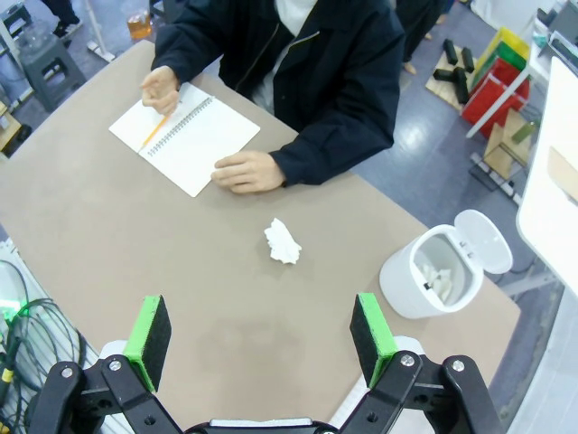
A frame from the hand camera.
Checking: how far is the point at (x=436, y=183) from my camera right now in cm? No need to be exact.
175 centimetres
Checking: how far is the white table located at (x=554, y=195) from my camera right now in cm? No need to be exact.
74 centimetres
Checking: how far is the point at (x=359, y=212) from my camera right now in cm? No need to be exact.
64 centimetres
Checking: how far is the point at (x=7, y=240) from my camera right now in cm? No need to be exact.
65 centimetres
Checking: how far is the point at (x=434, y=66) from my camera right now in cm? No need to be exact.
211 centimetres
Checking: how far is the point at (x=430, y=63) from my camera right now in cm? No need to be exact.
211 centimetres
